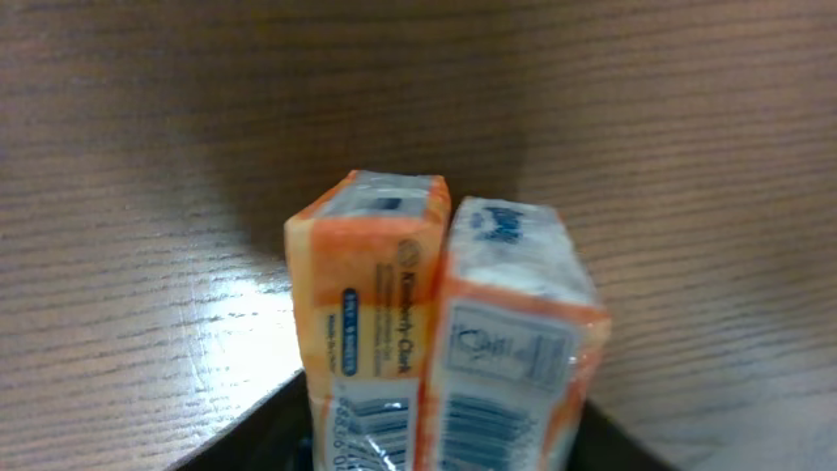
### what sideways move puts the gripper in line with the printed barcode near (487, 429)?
right 0.011 meters

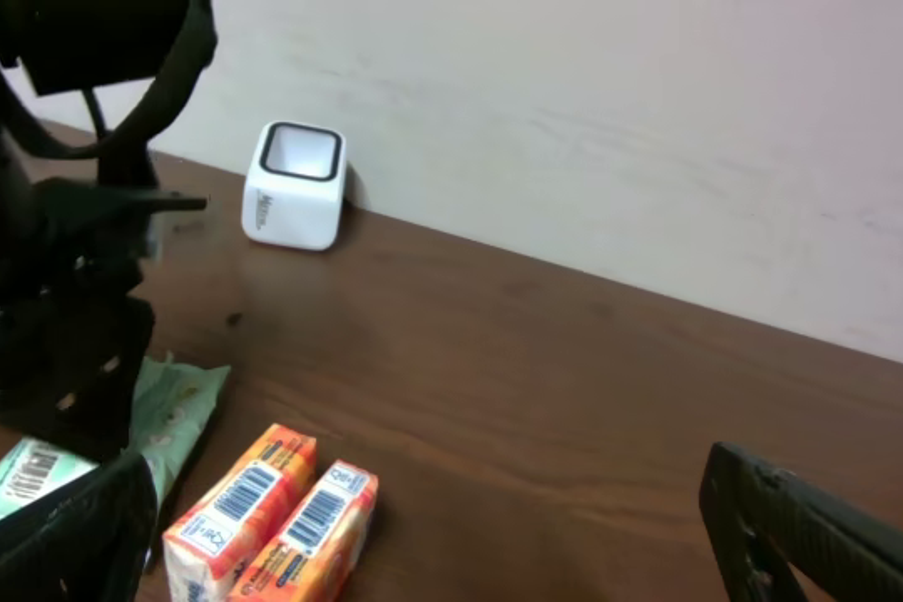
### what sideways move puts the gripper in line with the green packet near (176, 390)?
left 0.135 meters

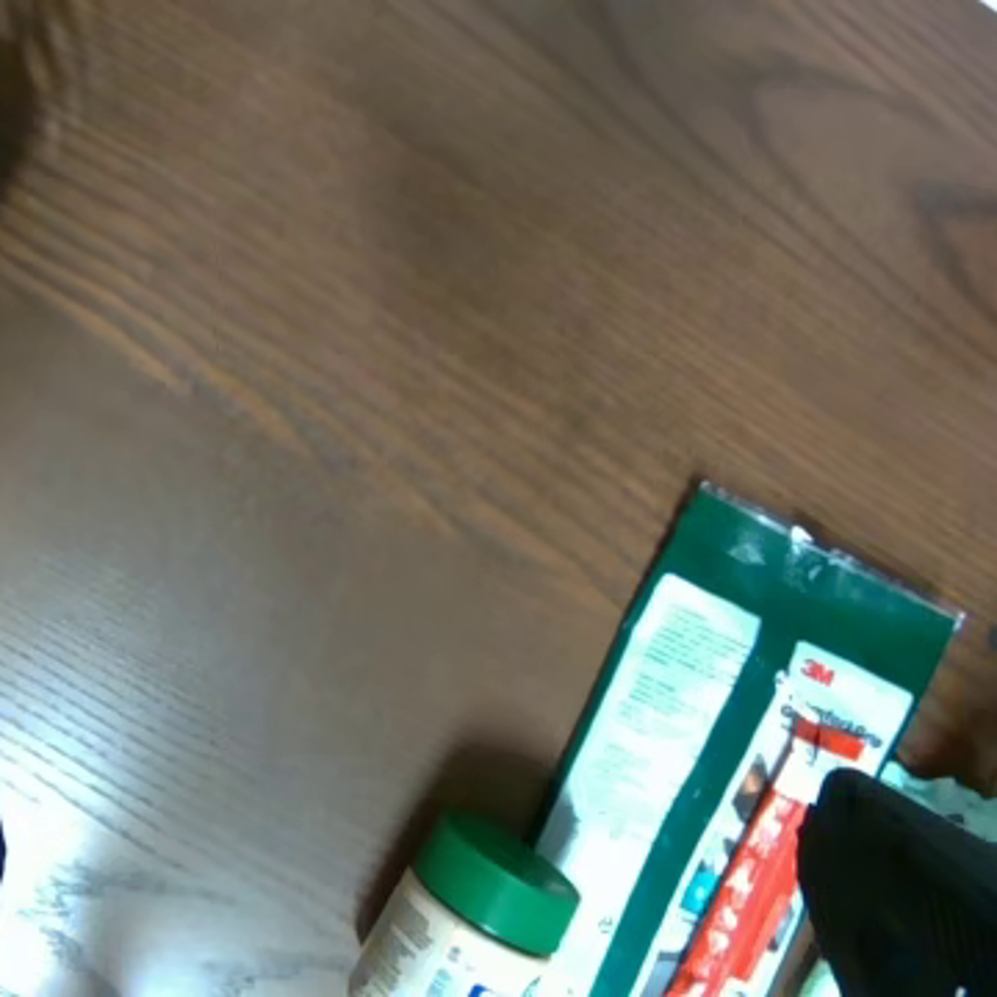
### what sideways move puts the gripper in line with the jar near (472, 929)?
right 0.030 meters

